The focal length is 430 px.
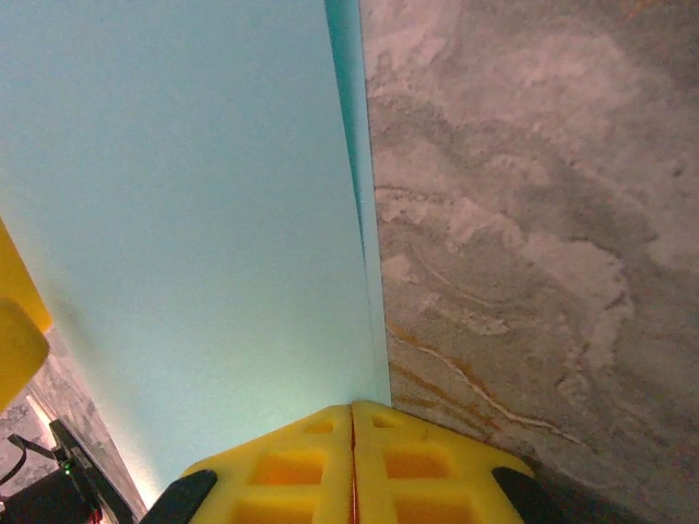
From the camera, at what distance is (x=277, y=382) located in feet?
0.345

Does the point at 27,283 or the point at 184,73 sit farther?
the point at 27,283

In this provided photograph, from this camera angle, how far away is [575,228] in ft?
0.170

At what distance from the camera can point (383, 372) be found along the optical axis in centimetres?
8.4

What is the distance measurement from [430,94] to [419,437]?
5.5 cm

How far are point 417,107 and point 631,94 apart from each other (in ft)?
0.087

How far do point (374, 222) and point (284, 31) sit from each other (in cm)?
3.4

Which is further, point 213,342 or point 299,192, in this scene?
point 213,342

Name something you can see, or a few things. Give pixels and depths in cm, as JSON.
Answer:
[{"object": "folded light cyan-blue paper", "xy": [186, 219], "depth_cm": 9.9}]

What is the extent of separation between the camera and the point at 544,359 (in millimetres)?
60

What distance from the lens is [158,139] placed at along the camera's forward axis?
0.093 m

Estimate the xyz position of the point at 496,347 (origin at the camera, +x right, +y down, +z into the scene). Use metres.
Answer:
(0.022, 0.013, 0.065)

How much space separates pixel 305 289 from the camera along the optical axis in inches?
3.43

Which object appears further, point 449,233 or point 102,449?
point 102,449

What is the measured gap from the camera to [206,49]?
77mm

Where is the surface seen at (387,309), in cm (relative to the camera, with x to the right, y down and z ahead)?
(0.7, 0.9, 7.8)

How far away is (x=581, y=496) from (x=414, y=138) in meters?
0.059

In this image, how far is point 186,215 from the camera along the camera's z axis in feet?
0.324
